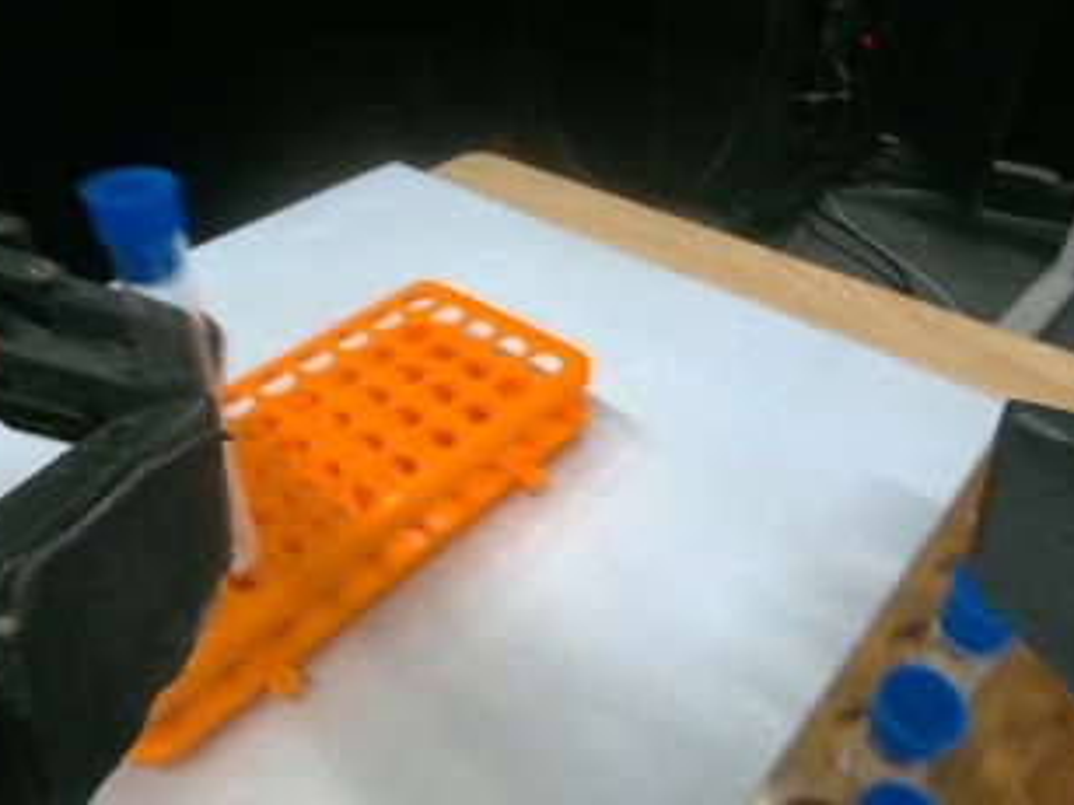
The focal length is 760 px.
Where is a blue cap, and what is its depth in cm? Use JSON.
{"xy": [131, 197], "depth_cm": 14.4}
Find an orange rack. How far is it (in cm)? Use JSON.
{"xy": [411, 414], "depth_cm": 34.1}
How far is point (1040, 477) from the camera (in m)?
0.077
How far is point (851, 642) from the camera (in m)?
0.290
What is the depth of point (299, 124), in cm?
122.6
